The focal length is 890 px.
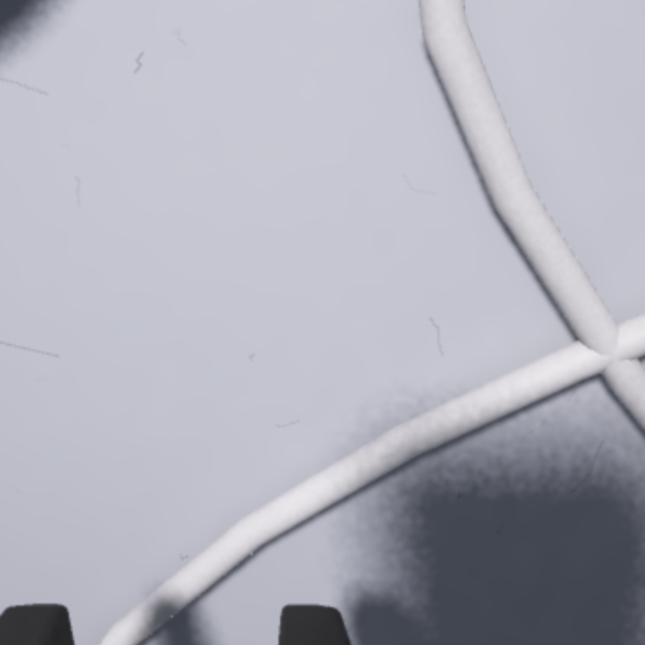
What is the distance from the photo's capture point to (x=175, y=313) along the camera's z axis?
0.120 metres

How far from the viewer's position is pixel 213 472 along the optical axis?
0.132 metres

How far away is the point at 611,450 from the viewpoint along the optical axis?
0.125m

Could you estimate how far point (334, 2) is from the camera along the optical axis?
0.330 feet

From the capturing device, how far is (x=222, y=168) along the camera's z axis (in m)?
0.111

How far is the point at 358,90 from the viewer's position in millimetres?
105

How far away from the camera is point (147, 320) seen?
12.1 centimetres

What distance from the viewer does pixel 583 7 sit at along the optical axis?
3.90 inches

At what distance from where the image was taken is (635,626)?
0.458 ft
